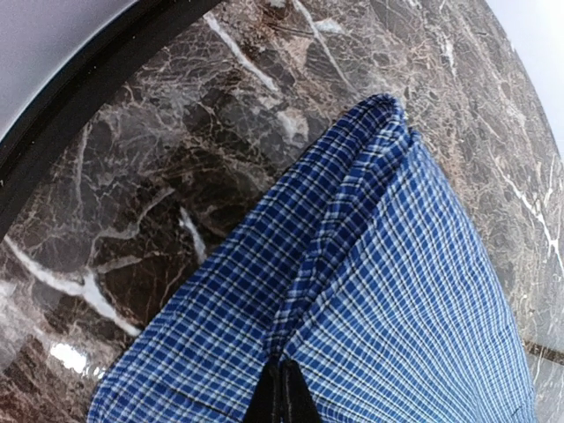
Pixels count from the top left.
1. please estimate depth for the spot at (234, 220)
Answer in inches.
4.5 inches.
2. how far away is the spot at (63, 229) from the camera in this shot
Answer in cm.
9.2 centimeters.
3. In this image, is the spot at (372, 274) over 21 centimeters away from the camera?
Nope.
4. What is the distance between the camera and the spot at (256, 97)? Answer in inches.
4.5 inches.
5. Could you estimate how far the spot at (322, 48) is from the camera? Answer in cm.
12.3 centimeters.
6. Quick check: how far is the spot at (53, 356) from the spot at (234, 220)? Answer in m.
0.095 meters.
